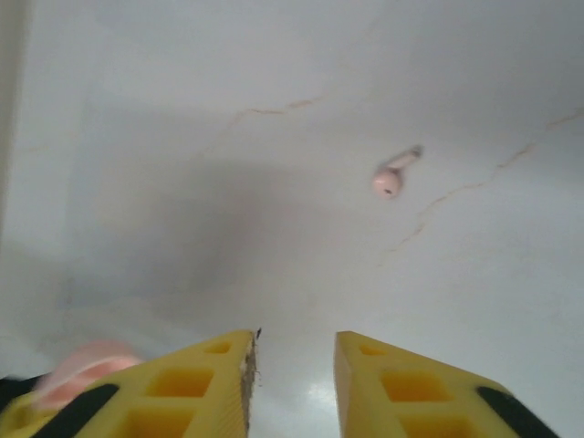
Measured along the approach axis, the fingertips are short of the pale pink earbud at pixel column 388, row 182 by 13.3 cm.
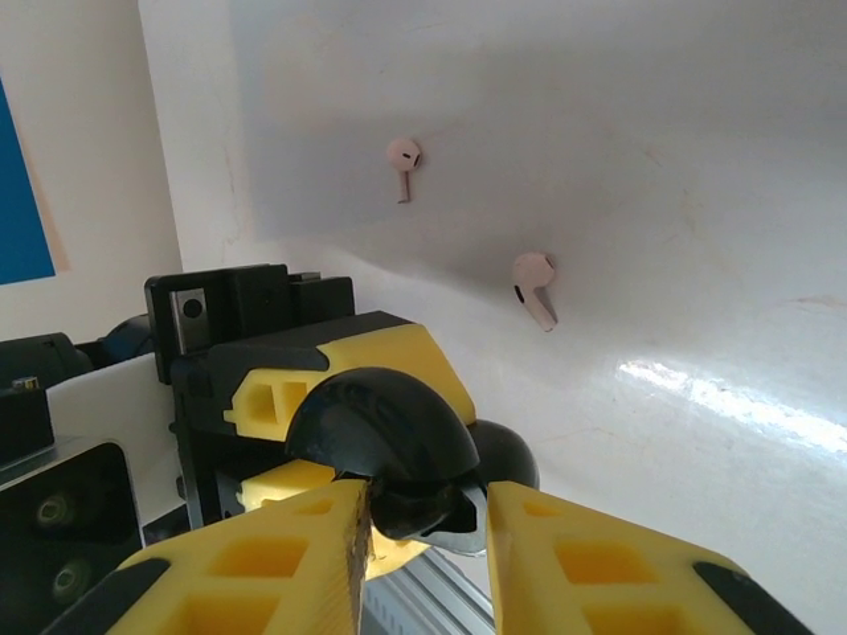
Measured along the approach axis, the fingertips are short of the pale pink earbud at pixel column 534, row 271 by 12.6 cm.
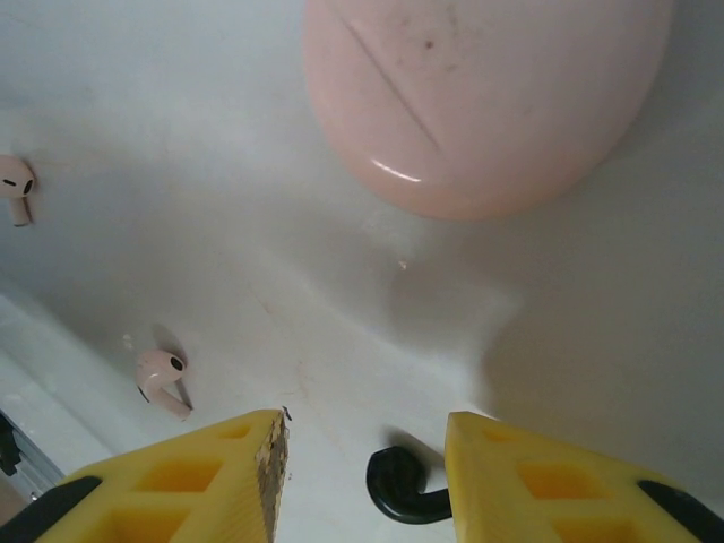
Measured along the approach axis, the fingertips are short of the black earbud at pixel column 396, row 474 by 0.8 cm.
